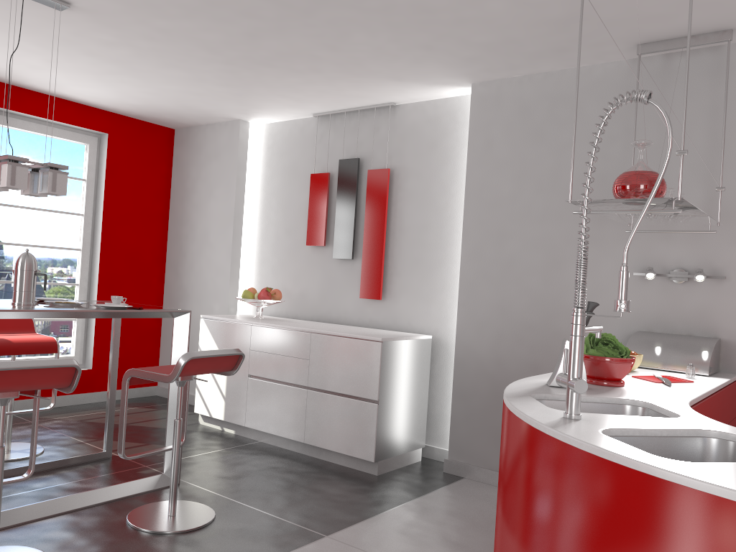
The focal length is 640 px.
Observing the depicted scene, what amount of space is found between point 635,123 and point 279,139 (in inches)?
124

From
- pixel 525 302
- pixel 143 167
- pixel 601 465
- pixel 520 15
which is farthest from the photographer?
pixel 143 167

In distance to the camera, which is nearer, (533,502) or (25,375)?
(533,502)

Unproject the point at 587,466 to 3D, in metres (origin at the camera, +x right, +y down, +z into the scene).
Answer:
(0.52, 0.45, 1.50)

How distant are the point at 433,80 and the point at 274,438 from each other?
275 cm

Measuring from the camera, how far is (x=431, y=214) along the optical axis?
15.3 feet

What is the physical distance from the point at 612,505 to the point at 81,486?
3.05m

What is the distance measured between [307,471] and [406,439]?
71 centimetres

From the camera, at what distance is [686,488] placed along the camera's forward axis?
127 centimetres

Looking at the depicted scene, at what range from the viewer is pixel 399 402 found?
13.9ft

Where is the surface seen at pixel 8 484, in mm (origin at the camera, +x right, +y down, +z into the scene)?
(-1956, 1138, 3473)

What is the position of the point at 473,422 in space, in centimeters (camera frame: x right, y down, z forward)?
(68, 95, 414)

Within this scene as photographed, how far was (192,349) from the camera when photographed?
5.91 metres

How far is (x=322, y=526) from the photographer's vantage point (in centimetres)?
317

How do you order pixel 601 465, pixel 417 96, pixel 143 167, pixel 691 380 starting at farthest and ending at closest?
pixel 143 167 > pixel 417 96 > pixel 691 380 > pixel 601 465

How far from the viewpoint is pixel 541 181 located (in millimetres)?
3936

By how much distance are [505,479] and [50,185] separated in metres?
2.64

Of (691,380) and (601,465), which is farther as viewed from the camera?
(691,380)

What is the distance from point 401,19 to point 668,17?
1.30 meters

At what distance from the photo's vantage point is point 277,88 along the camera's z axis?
4.65 m

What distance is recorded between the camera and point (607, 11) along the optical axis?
3.07 metres

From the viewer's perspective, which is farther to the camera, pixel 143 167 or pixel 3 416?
pixel 143 167

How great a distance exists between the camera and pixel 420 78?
424cm
